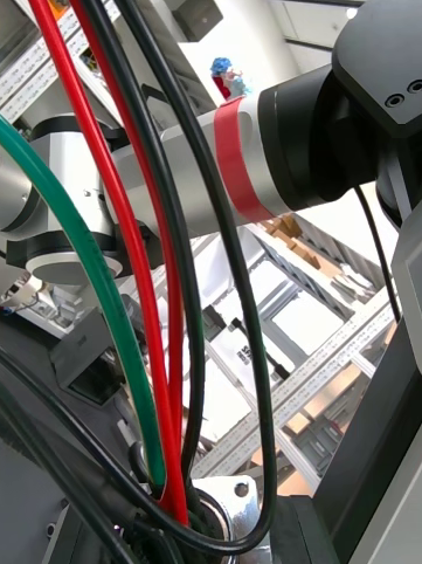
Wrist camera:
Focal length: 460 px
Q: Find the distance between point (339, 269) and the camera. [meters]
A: 3.38
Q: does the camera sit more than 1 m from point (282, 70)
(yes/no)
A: yes
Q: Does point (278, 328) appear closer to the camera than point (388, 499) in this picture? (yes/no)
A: no
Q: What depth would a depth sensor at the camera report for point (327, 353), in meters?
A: 2.55
